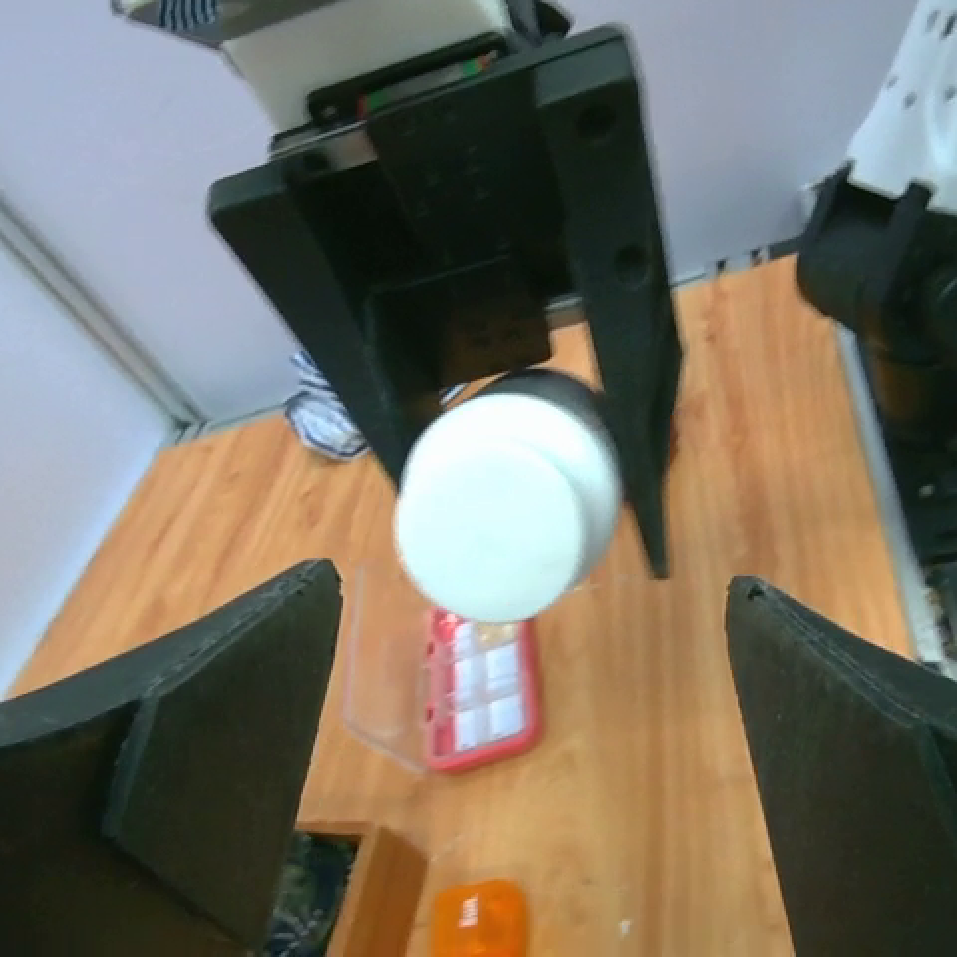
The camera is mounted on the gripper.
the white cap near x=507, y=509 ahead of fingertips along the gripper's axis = 13 millimeters.
